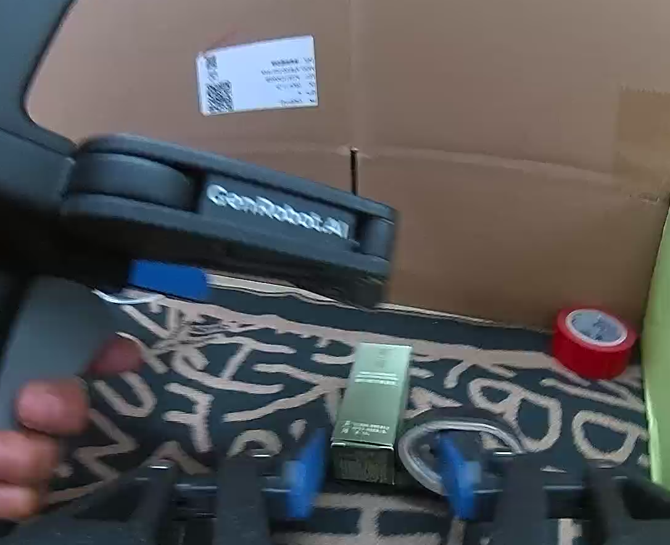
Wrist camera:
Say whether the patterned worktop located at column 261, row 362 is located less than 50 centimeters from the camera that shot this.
yes
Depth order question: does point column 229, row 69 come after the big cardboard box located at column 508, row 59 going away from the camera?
yes
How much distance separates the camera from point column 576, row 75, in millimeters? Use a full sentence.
The z-distance from the camera to point column 576, row 75 is 215 millimeters.
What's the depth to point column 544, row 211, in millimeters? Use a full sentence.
The depth of point column 544, row 211 is 255 millimeters.
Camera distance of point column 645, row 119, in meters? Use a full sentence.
The range from the camera to point column 645, row 119 is 0.209 meters.
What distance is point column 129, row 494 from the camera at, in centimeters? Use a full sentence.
Point column 129, row 494 is at a depth of 7.9 centimeters.
